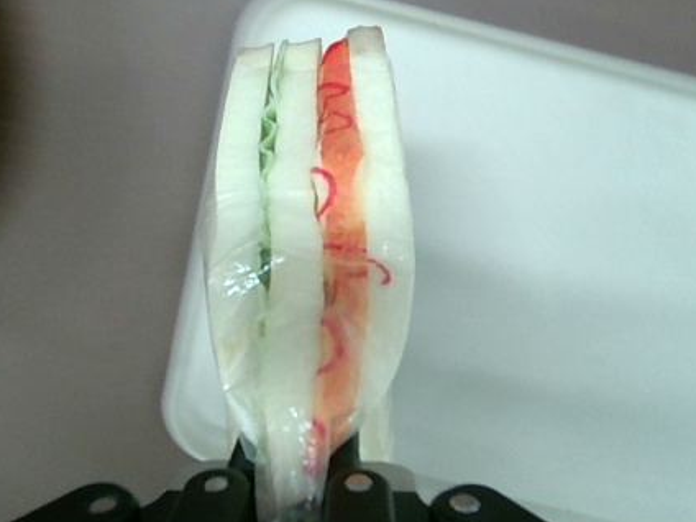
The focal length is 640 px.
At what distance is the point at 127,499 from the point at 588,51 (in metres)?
0.304

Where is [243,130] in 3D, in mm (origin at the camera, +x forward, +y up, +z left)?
(155, 32, 26)

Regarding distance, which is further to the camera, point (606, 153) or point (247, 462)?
point (606, 153)

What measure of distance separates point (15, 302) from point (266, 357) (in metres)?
0.288

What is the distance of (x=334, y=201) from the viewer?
14.3 cm

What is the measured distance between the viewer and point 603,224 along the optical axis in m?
0.339

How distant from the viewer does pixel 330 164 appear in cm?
14.7

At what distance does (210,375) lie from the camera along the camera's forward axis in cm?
36.7

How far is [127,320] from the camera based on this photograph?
1.198 feet

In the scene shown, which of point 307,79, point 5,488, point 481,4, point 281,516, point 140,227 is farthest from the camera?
point 5,488

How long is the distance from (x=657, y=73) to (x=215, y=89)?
231 mm

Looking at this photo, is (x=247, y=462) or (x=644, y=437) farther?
(x=644, y=437)

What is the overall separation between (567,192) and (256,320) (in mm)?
246

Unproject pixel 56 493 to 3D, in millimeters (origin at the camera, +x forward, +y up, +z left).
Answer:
(391, -140, 176)

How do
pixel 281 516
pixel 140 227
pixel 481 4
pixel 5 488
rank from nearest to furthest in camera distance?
pixel 281 516
pixel 481 4
pixel 140 227
pixel 5 488

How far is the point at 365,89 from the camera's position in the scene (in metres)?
0.157

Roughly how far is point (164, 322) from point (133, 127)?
11.0cm

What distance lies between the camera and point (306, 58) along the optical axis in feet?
0.542

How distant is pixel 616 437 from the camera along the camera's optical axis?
0.364 m

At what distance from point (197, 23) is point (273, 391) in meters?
0.255

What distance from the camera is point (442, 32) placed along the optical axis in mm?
322

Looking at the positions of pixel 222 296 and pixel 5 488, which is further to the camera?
pixel 5 488

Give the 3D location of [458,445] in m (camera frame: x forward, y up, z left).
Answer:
(0.370, -0.106, -0.064)
